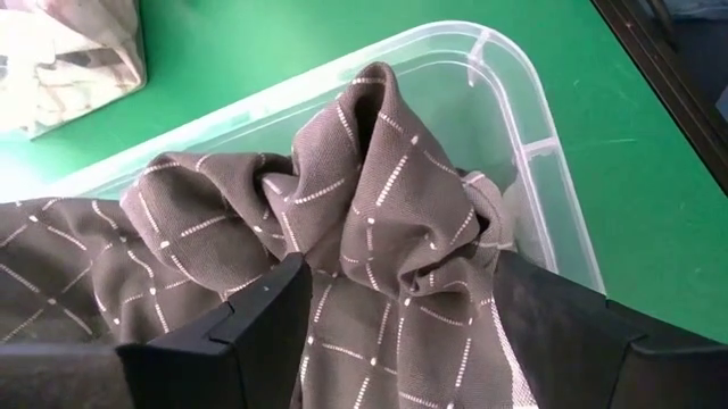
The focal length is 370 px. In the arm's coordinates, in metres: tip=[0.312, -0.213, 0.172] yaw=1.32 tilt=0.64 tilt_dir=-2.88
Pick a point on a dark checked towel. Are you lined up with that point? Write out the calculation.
Dark checked towel: pixel (375, 216)
Going straight down, the gripper lands at: (429, 274)
Error right in the picture ≈ -0.012 m
Error up in the picture ≈ 0.020 m
Picture right, in the arm's axes = (cos(yaw), sin(yaw)) = (cos(1.32), sin(1.32)) = (0.248, 0.969)
Picture up, in the arm's axes = (-sin(yaw), cos(yaw)) = (-0.969, 0.248)
Move = error right · picture right + error up · picture up = -0.012 · (0.248, 0.969) + 0.020 · (-0.969, 0.248) = (-0.022, -0.007) m
New position = tip + move = (0.312, -0.213) + (-0.022, -0.007) = (0.290, -0.220) m
Length of the move = √((-0.022)² + (-0.007)²) = 0.023 m
Lined up (within 0.02 m)? 0.023 ≥ 0.02, so no
